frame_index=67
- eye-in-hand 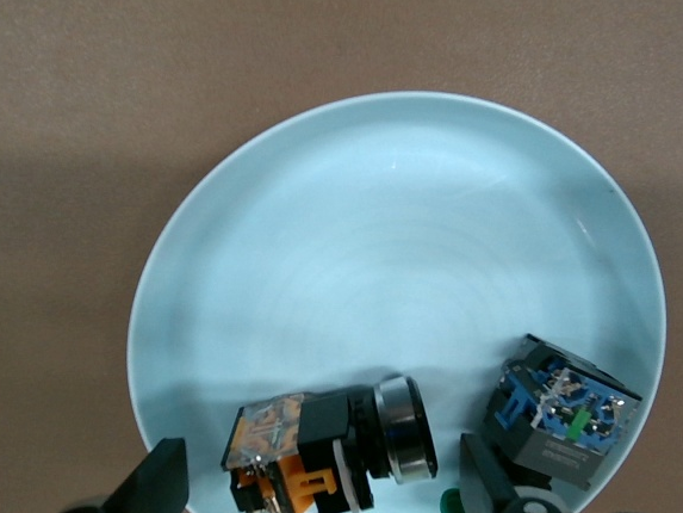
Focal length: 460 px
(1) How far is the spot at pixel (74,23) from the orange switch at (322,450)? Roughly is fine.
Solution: 15 cm
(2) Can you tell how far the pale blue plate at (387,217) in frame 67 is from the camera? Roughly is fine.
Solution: 16 cm
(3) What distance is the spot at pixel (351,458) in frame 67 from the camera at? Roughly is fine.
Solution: 14 cm
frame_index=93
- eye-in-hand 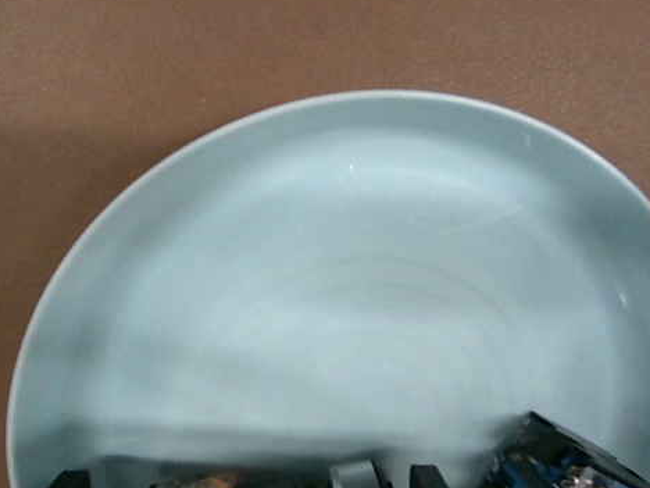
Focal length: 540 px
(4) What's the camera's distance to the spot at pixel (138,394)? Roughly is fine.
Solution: 15 cm
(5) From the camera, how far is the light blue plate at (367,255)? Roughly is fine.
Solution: 15 cm
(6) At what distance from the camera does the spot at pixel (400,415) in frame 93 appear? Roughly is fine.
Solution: 16 cm
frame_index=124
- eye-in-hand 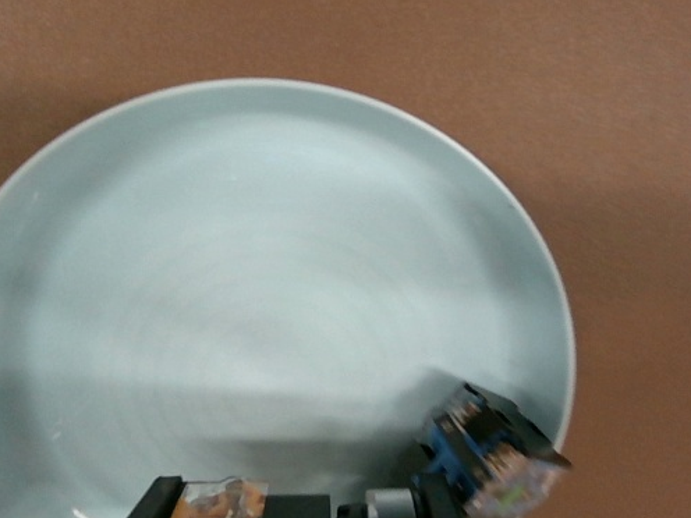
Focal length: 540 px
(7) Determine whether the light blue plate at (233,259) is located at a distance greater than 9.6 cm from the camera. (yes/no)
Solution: Yes
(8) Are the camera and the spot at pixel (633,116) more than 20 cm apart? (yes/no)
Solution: No
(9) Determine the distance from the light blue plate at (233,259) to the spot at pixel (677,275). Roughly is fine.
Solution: 14 cm
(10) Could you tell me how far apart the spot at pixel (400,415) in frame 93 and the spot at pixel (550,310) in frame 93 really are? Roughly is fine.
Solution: 5 cm
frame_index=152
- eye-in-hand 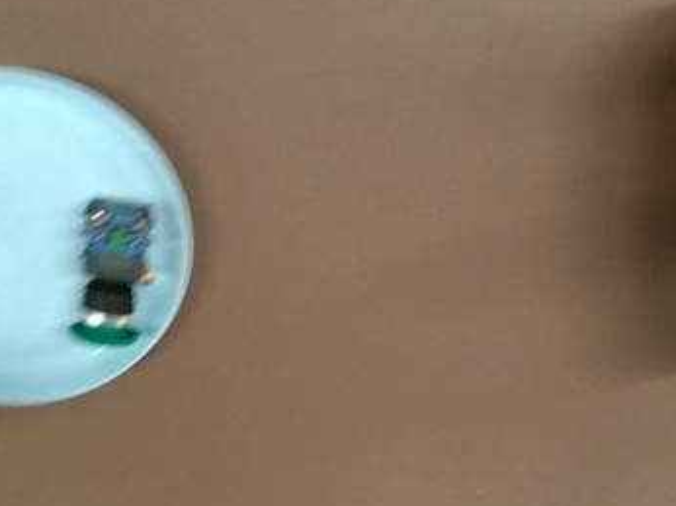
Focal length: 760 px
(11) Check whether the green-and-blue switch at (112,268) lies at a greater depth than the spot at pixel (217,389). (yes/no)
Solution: No
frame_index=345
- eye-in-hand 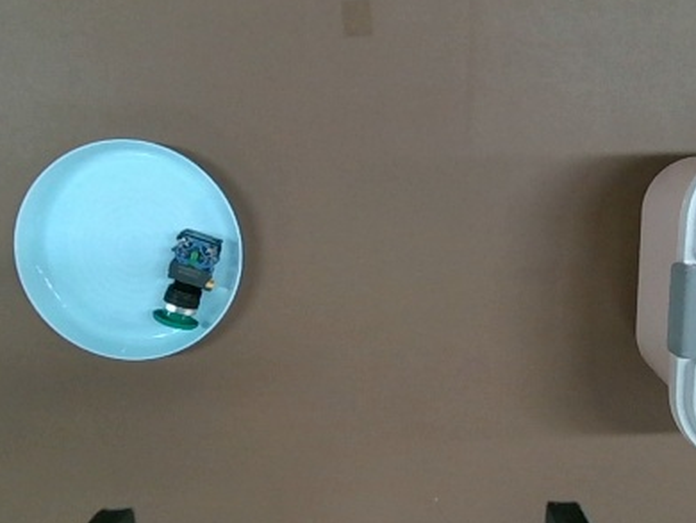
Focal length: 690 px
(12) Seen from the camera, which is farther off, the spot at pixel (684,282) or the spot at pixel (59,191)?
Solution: The spot at pixel (59,191)
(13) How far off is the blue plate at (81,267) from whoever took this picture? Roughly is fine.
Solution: 60 cm
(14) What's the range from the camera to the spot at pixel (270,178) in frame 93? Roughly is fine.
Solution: 14 cm
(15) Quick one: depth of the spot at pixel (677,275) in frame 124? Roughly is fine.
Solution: 18 cm
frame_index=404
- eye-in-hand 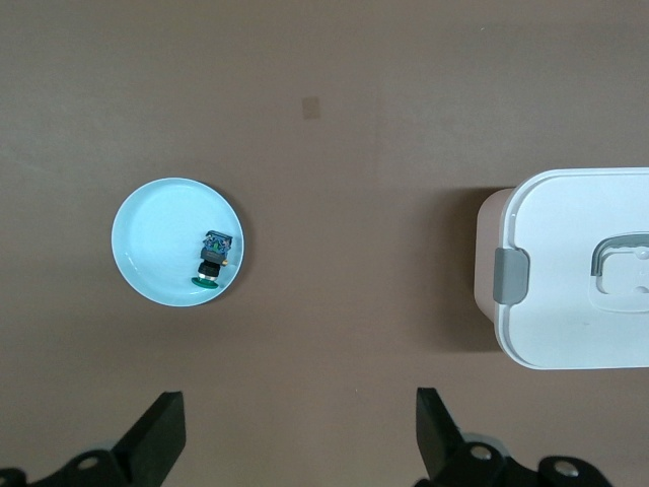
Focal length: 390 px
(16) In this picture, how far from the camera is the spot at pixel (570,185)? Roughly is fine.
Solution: 43 cm
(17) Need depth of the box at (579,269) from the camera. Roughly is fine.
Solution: 44 cm
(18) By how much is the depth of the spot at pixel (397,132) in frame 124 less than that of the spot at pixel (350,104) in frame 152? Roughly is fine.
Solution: 29 cm
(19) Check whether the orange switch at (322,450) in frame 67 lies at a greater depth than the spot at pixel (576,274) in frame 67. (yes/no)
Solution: No
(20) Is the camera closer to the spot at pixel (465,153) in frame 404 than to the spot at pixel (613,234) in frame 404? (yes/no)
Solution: No
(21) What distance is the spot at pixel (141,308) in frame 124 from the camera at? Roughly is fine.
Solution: 16 cm
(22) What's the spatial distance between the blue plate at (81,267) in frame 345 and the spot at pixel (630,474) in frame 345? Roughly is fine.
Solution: 53 cm
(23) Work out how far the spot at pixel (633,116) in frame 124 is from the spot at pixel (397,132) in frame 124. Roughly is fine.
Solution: 7 cm
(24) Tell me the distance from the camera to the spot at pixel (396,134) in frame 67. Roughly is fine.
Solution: 15 cm
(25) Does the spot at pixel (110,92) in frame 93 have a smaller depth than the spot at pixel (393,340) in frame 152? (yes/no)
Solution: Yes
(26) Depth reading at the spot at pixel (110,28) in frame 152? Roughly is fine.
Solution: 40 cm
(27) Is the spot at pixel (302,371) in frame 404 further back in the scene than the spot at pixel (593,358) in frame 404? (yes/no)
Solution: Yes
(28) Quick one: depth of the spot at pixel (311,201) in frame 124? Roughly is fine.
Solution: 16 cm
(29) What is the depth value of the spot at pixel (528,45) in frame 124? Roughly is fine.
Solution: 15 cm
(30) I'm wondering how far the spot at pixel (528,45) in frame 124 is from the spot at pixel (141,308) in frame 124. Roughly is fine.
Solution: 14 cm
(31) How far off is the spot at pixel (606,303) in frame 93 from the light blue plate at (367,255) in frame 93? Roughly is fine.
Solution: 7 cm
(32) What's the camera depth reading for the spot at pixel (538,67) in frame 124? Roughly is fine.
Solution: 16 cm
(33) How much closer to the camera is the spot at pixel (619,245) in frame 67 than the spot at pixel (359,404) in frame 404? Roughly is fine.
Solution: 47 cm
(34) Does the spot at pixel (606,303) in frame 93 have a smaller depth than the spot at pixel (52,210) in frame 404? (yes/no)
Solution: Yes
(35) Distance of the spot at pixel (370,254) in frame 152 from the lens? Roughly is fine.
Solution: 47 cm
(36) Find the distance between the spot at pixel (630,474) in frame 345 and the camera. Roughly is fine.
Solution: 63 cm
